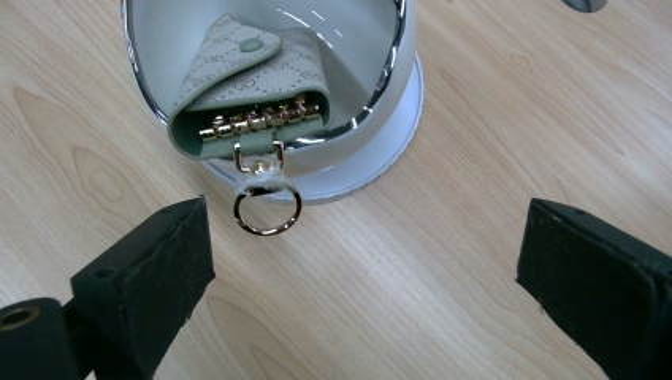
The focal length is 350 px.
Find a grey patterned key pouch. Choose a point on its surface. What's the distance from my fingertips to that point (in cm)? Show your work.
Where the fingertips would meet: at (362, 209), depth ~ 11.2 cm
Grey patterned key pouch: at (252, 97), depth ~ 13.0 cm
Ahead = object depth - fingertip depth = 13.0 - 11.2 = 1.8 cm
Right of the fingertips ~ -4.0 cm
Down from the fingertips ~ -4.1 cm
Total distance = sqrt(ahead**2 + right**2 + down**2) = sqrt(1.8**2 + (-4.0)**2 + (-4.1)**2) = 6.0 cm
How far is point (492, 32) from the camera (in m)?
0.270
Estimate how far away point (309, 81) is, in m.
0.133
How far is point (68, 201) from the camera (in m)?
0.205
